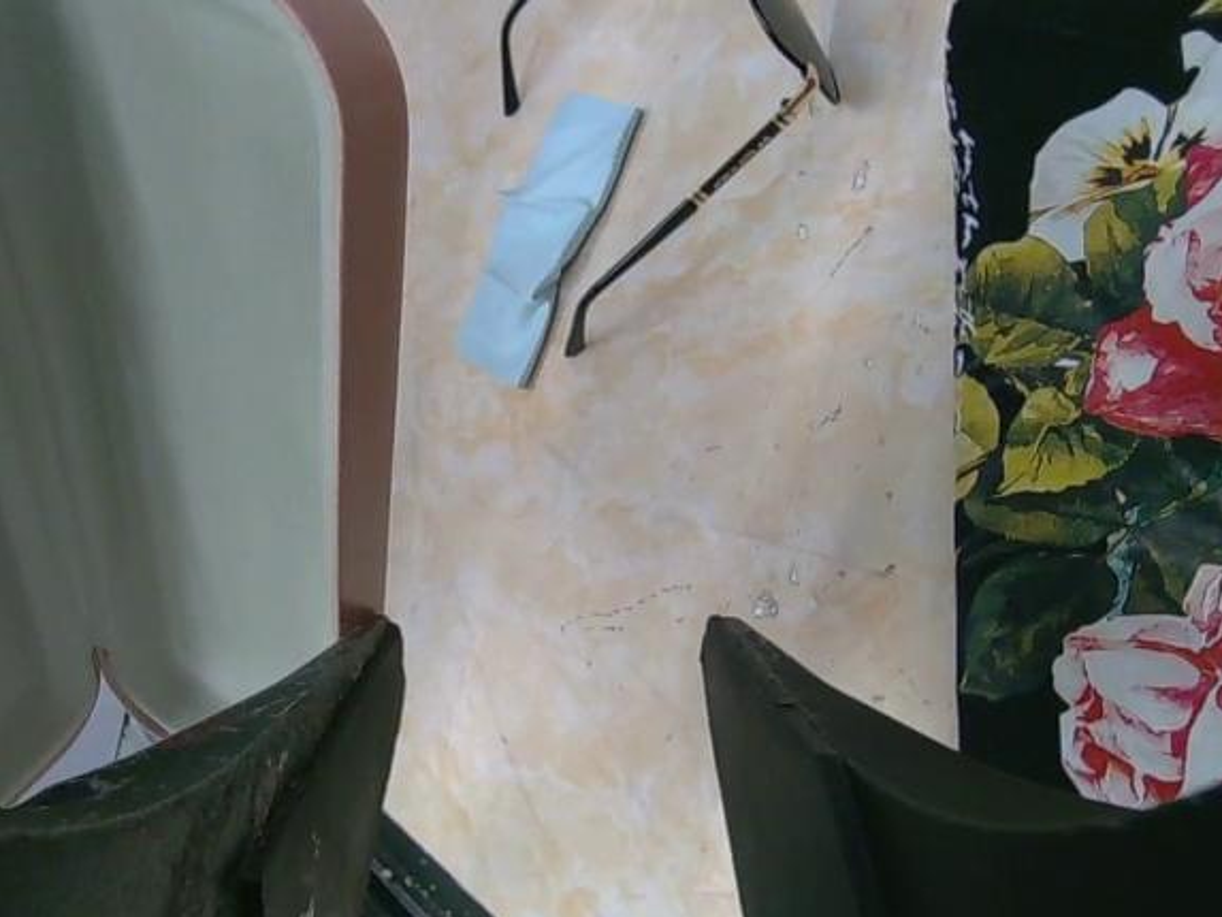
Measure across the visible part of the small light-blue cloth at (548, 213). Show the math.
Real span ≈ 13.3 cm
Opposite edges: (480, 368), (599, 99)
Span in pixels = √((599 - 480)² + (368 - 99)²) = 294 px
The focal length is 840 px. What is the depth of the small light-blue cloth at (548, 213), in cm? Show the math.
Depth = focal length · real span / span in pixels = 840 · 13.3 / 294 = 38.0 cm
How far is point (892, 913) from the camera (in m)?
0.066
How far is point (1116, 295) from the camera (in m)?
0.191
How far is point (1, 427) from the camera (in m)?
0.158
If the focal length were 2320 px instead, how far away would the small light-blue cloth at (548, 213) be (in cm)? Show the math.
Depth = focal length · real span / span in pixels = 2320 · 13.3 / 294 = 105.0 cm
